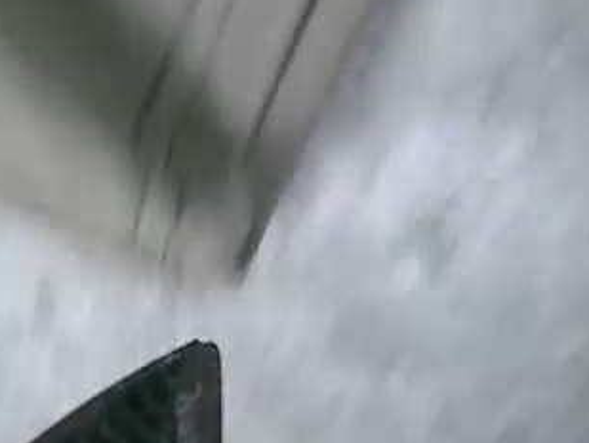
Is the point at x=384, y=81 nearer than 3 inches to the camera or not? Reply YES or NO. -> NO
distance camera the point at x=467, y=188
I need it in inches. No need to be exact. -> 7 inches
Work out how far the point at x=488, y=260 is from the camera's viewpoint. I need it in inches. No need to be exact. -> 8 inches
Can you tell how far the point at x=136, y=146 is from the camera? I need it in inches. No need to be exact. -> 7 inches
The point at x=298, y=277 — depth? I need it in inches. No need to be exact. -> 8 inches
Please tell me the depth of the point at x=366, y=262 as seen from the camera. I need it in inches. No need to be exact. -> 8 inches
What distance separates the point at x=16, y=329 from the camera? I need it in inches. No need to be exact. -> 8 inches
